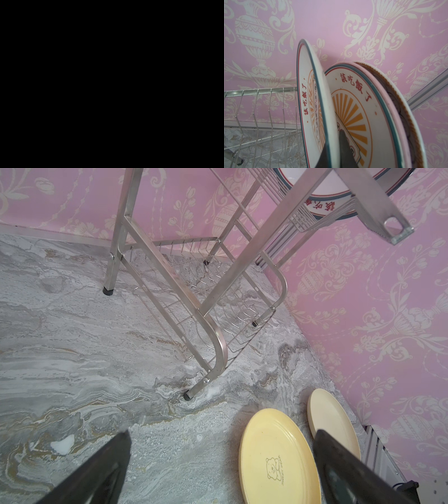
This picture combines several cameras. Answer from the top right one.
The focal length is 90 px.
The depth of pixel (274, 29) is twenty-two centimetres.
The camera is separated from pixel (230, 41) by twenty-three centimetres.
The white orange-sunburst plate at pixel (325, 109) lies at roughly seven centimetres from the camera.
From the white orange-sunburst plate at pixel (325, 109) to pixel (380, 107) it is five centimetres.
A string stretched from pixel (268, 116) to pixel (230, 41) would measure thirty-two centimetres.
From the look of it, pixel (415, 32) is twenty-four centimetres from the camera.
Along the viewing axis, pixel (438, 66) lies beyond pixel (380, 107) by twenty-four centimetres.
